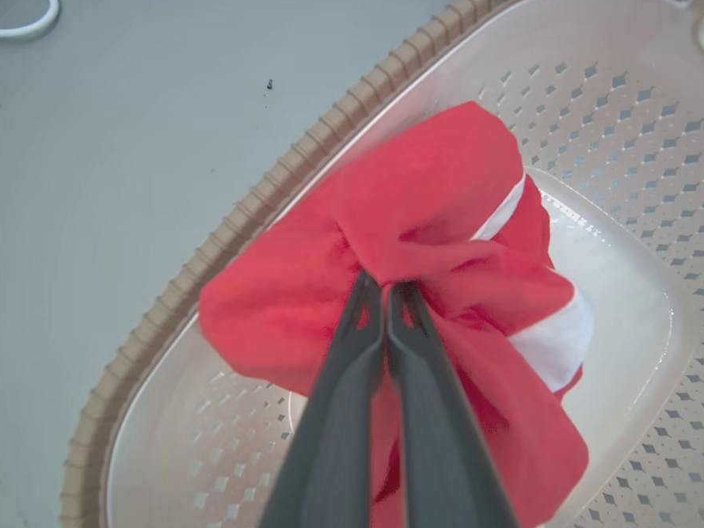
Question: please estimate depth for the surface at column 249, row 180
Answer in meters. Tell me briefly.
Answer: The depth of the surface at column 249, row 180 is 0.302 metres.

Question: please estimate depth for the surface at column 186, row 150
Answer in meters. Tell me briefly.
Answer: The depth of the surface at column 186, row 150 is 0.315 metres.

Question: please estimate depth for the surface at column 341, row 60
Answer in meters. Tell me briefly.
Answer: The depth of the surface at column 341, row 60 is 0.300 metres.

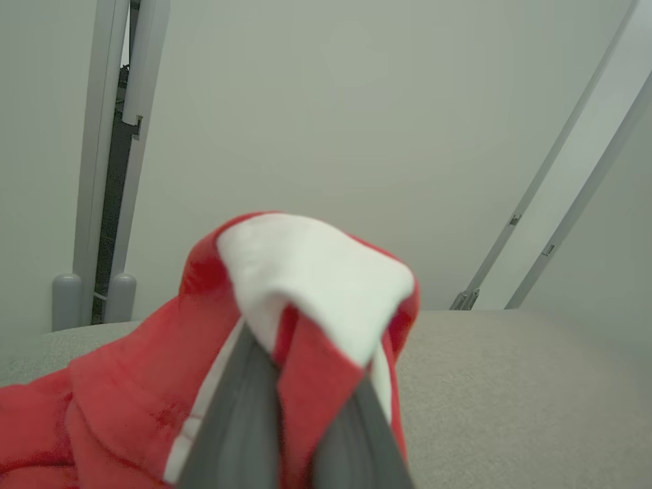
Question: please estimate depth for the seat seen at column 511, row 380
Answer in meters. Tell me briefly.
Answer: The depth of the seat seen at column 511, row 380 is 0.439 metres.

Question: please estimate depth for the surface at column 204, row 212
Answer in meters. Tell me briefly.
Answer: The depth of the surface at column 204, row 212 is 0.536 metres.

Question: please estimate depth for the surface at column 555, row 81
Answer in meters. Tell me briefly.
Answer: The depth of the surface at column 555, row 81 is 0.813 metres.

